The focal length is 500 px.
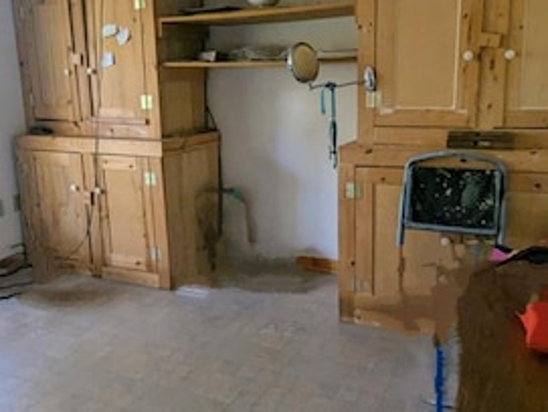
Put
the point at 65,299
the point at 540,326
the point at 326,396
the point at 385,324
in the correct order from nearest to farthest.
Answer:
the point at 540,326, the point at 326,396, the point at 385,324, the point at 65,299

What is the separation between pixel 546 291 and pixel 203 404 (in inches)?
59.9

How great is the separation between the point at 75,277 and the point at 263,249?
1.37 m

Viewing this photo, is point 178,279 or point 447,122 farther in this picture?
point 178,279

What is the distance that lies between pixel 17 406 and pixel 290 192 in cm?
209

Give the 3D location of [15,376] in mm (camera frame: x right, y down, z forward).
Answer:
(-1223, 800, 2486)

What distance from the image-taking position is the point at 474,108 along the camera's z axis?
240 cm

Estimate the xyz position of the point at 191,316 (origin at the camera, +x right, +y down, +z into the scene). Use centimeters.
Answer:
(-48, 64, 305)

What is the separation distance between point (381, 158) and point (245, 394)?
1.31 meters

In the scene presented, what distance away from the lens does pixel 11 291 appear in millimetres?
3463

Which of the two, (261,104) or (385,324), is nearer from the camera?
(385,324)

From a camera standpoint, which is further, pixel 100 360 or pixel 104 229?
pixel 104 229

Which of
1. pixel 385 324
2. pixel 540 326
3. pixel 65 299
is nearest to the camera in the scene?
pixel 540 326

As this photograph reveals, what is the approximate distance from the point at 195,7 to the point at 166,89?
69 cm

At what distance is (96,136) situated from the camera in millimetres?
3509

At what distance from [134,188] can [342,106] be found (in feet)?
4.94

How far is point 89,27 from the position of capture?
336 cm

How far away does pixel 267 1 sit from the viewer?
3.02 metres

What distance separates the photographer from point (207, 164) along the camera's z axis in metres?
3.70

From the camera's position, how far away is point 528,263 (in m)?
1.51

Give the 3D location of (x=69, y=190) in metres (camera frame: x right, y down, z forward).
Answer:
(-1.46, -0.12, 3.66)

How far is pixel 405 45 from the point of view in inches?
96.4

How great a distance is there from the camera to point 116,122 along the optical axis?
11.2 ft
